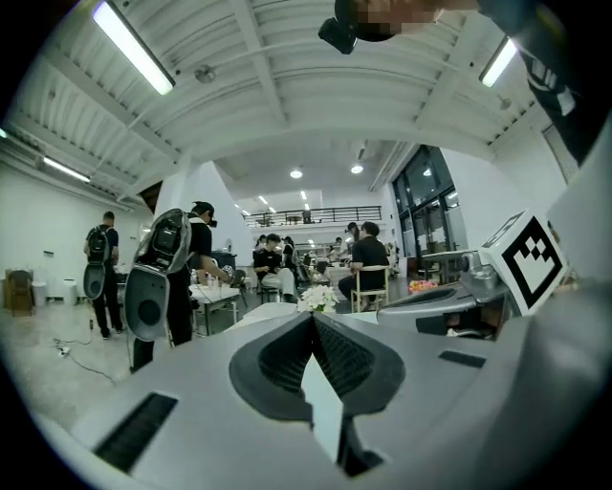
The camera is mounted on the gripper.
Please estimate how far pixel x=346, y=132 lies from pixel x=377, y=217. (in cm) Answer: 595.7
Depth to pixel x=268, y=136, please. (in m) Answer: 1.551
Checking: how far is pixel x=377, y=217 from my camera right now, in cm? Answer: 674.1
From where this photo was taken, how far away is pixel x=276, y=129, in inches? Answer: 59.8
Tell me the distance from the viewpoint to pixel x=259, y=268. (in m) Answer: 2.174
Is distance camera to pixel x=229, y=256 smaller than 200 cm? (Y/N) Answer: N
